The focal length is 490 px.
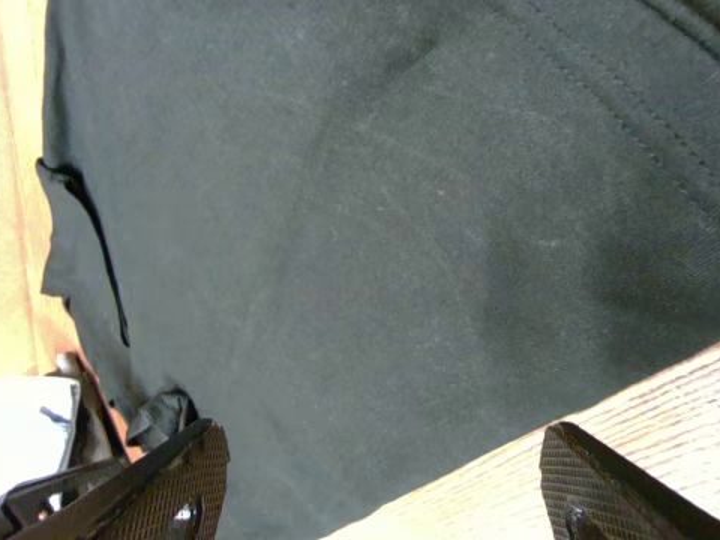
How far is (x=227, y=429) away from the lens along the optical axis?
1.152ft

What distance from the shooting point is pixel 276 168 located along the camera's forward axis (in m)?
0.211

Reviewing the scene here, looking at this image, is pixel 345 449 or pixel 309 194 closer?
pixel 309 194

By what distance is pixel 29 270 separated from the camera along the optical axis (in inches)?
27.76

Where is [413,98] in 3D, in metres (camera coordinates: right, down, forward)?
(0.017, -0.053, 0.150)

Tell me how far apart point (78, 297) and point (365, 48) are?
0.489 meters

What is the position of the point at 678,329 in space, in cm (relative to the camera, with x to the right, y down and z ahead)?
(7.8, 1.5, 11.5)

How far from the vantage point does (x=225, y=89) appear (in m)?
0.219

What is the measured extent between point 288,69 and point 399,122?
5.7 cm

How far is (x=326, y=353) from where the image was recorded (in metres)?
0.229

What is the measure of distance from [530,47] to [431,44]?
0.103 feet

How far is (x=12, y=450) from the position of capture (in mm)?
596

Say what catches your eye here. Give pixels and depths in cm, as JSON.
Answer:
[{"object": "shirt", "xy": [402, 197], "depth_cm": 16.6}]

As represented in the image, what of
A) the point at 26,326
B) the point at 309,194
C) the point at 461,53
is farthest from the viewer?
the point at 26,326

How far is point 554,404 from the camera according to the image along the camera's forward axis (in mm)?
149

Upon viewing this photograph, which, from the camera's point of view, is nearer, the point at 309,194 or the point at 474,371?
the point at 474,371

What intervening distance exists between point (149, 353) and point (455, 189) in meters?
0.354

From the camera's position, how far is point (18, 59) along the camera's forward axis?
0.420m
